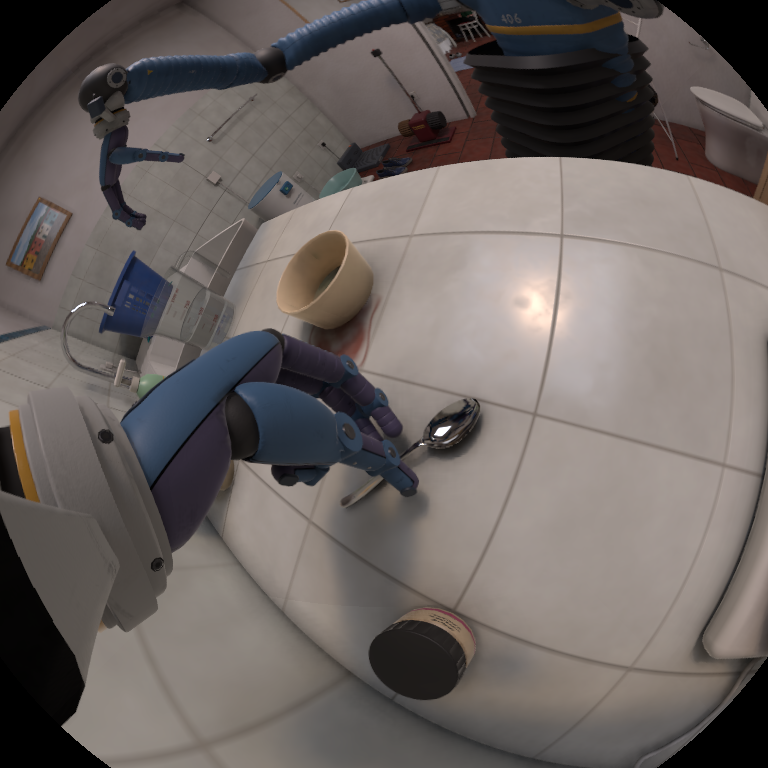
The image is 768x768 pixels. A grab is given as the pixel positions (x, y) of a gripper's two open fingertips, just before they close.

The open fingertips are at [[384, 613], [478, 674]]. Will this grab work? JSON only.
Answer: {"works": true}

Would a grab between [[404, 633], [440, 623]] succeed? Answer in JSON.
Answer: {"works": false, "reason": "too_narrow"}

